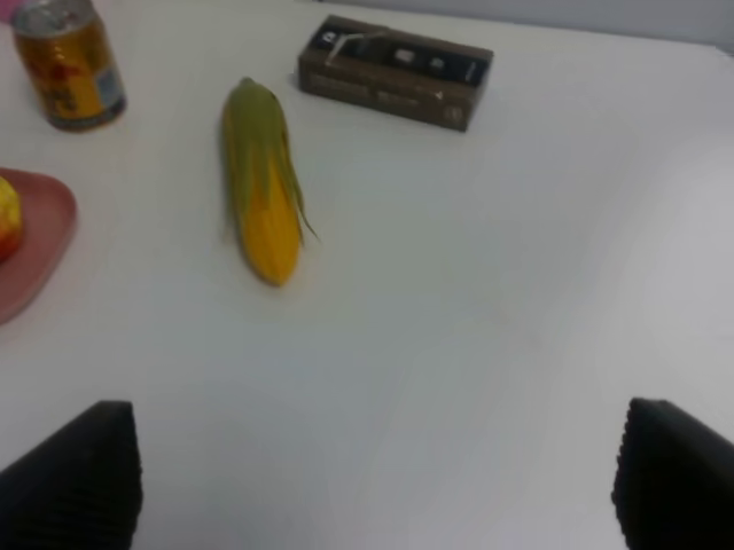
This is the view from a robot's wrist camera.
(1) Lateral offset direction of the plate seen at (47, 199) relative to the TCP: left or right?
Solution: left
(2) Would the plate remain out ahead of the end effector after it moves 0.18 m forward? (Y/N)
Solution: Y
